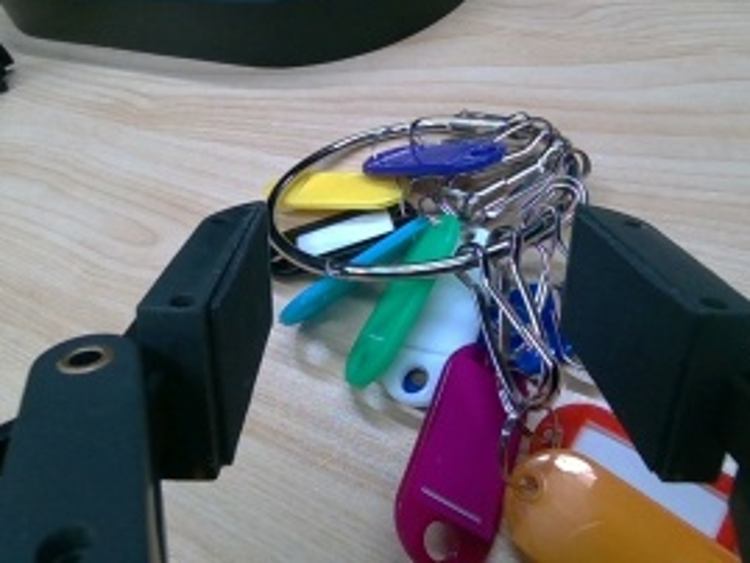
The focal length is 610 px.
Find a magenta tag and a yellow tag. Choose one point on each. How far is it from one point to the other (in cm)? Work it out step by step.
Magenta tag: pixel (450, 486), depth ~ 11.7 cm
Yellow tag: pixel (327, 190), depth ~ 18.7 cm
Difference in the image plane ~ 6.8 cm
Depth difference = 18.7 - 11.7 = 7.0 cm
Straight-line distance = sqrt(difference in the image plane**2 + depth difference**2) = sqrt(6.8**2 + 7.0**2) = 9.8 cm
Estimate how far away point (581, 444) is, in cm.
11.9
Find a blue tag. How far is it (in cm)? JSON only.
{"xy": [441, 160], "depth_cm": 17.2}
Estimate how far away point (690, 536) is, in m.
0.104
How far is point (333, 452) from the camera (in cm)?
13.8
